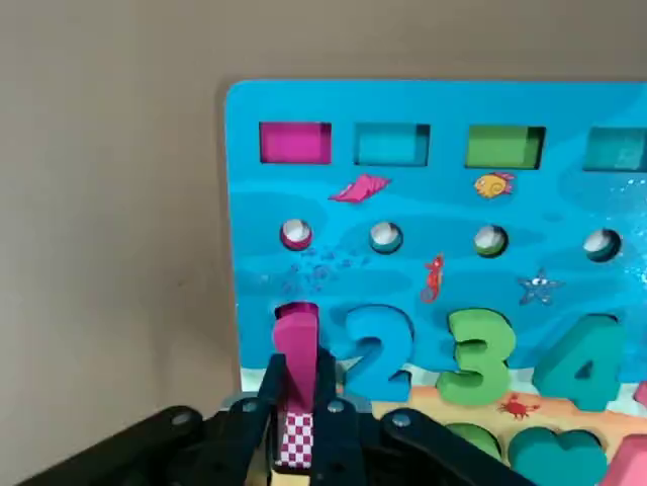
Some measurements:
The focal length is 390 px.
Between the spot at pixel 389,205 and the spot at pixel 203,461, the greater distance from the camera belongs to the spot at pixel 389,205.
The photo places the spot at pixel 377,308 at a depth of fifteen centimetres.
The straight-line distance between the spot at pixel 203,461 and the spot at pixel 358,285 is eight centimetres.
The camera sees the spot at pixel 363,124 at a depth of thirteen centimetres.
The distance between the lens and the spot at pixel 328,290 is fifteen centimetres.
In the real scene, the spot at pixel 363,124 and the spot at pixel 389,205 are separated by three centimetres, point to point.
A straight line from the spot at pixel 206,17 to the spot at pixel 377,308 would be twelve centimetres long.
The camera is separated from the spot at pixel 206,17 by thirteen centimetres.
